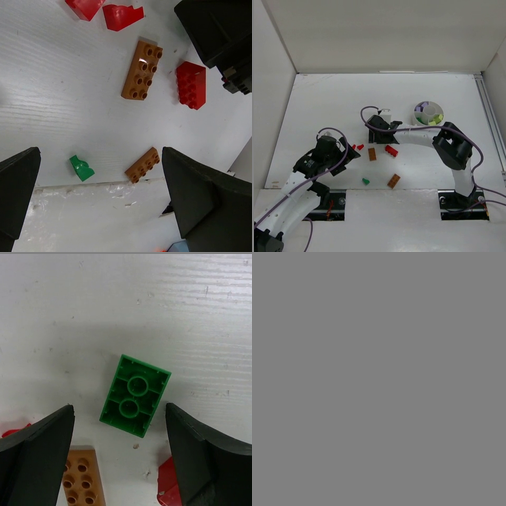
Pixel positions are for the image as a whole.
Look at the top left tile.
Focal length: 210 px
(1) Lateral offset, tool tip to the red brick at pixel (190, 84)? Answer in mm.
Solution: right by 116
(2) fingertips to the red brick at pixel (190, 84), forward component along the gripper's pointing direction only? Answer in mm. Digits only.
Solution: 133
